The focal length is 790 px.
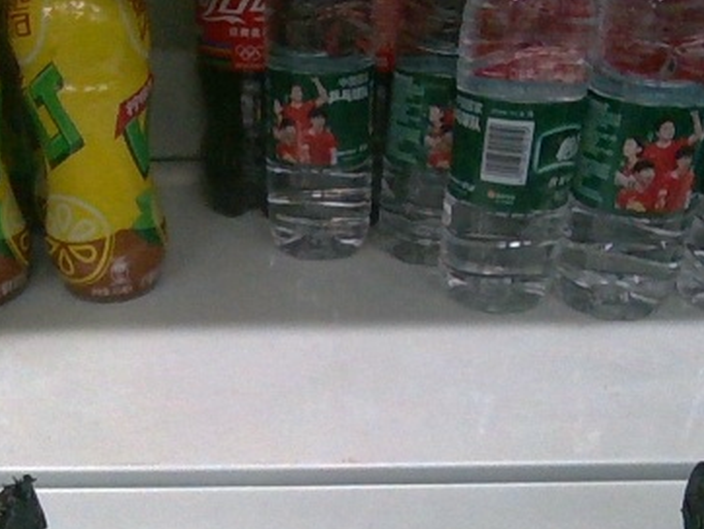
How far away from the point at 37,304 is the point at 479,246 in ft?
0.80

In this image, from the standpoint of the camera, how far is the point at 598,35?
387 mm

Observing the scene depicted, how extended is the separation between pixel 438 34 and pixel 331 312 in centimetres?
15.7

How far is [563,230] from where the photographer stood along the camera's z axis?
0.42 meters

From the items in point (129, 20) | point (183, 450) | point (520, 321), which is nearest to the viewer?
point (183, 450)

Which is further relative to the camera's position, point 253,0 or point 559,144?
point 253,0

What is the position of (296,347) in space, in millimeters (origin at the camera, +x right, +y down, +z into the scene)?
(-29, 43, 398)

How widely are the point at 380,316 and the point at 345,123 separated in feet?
0.37

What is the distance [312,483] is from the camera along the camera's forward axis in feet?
1.04

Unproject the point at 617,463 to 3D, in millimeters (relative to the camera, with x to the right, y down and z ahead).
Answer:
(110, 83, 327)

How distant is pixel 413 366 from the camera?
0.39m

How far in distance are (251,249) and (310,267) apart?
4.4 centimetres

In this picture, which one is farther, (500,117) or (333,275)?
(333,275)

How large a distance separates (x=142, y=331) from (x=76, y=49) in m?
0.14

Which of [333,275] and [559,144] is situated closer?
[559,144]

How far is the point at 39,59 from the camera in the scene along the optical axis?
366 millimetres

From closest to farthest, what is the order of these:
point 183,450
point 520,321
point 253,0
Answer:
point 183,450
point 520,321
point 253,0

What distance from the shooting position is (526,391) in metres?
0.37

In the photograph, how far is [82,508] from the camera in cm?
30.1

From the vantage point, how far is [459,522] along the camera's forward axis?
319 mm

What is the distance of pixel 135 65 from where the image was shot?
38.3 centimetres

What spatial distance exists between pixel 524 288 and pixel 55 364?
246mm

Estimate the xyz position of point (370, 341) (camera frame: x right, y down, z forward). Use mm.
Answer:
(9, 40, 404)
